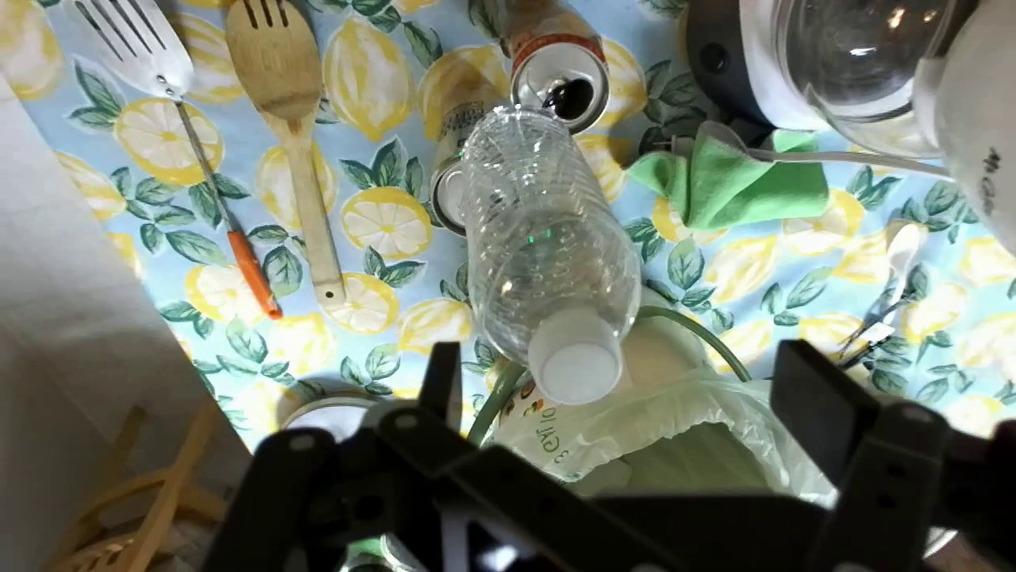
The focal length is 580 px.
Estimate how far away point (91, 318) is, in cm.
154.1
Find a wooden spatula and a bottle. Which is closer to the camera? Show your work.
Wooden spatula: at (270, 38), depth ≈ 42.9 cm
Bottle: at (556, 268), depth ≈ 20.3 cm
Compare the depths: 20.3 < 42.9
Answer: bottle
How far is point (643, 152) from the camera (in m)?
0.506
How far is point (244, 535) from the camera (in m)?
0.085
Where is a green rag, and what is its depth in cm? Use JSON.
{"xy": [728, 189], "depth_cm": 47.4}
